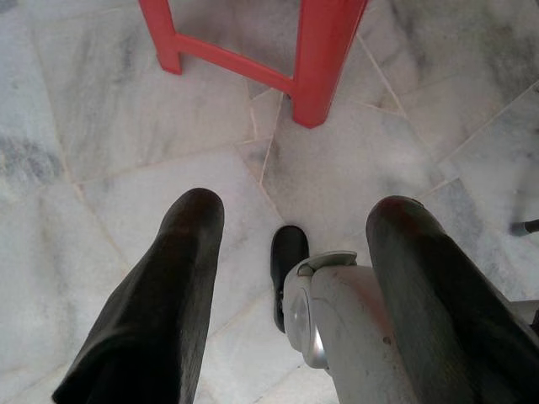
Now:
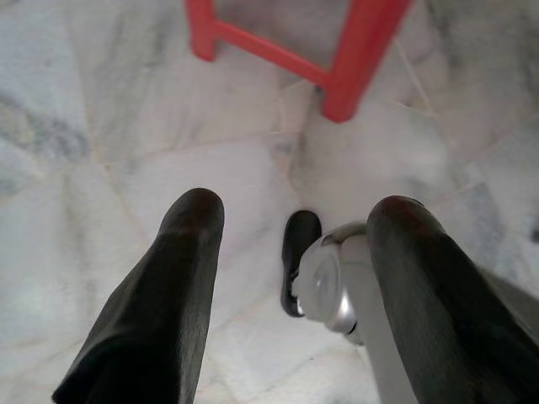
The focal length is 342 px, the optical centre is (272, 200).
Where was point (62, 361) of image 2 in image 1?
[45, 387]
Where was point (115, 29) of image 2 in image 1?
[82, 47]
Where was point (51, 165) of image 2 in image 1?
[24, 187]
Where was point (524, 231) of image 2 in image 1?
[502, 225]
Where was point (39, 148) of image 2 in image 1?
[10, 171]
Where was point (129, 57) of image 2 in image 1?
[97, 75]
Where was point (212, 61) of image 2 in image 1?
[180, 74]
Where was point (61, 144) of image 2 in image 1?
[32, 166]
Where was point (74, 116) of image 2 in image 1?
[45, 137]
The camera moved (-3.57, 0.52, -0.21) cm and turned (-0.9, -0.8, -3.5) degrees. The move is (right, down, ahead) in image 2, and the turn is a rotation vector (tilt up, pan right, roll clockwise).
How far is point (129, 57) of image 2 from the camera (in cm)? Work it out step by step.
Match in image 1: (97, 75)
Lens distortion: small
Without the rotation = (97, 75) rotated by (0.9, 0.8, 3.5) degrees = (110, 59)
Shift in x = 110 - 129 = -19 px
Pixels from centre = 110 - 272 = -162 px
Depth = (focal length × move right - pixels from centre × move ahead) / shift = (342 × (-3.57) - (-162) × (-0.21)) / (-19) = (-1220.94 - 34.02) / (-19) = -1254.96 / (-19) = 66.1 cm
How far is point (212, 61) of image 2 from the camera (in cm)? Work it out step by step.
Match in image 1: (180, 74)
Lens distortion: small
Without the rotation = (180, 74) rotated by (0.9, 0.8, 3.5) degrees = (193, 63)
Shift in x = 193 - 212 = -19 px
Pixels from centre = 193 - 272 = -79 px
Depth = (focal length × move right - pixels from centre × move ahead) / shift = (342 × (-3.57) - (-79) × (-0.21)) / (-19) = (-1220.94 - 16.59) / (-19) = -1237.53 / (-19) = 65.1 cm
